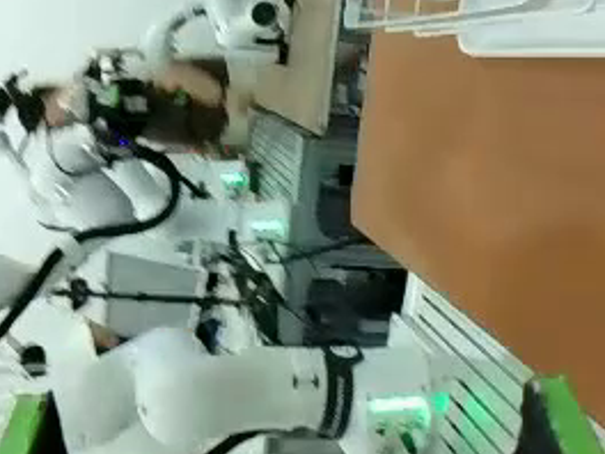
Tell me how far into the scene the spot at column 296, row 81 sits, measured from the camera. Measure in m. 2.419m
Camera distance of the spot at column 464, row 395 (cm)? 101.2cm
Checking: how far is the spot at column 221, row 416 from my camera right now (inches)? 40.7in
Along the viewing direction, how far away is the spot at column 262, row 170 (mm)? 2604mm
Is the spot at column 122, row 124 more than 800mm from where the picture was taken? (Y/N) Y
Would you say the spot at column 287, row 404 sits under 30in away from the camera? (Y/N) N
